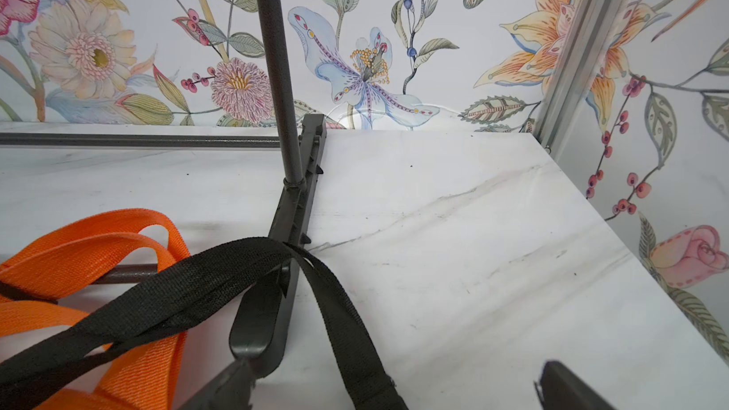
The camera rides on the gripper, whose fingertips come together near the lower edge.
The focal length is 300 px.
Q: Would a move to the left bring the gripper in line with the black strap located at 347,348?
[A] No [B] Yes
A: B
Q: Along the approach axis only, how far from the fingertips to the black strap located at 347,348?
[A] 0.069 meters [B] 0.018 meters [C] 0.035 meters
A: A
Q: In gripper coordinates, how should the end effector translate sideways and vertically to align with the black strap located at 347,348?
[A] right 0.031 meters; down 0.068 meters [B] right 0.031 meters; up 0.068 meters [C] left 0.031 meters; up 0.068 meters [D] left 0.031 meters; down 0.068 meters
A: D
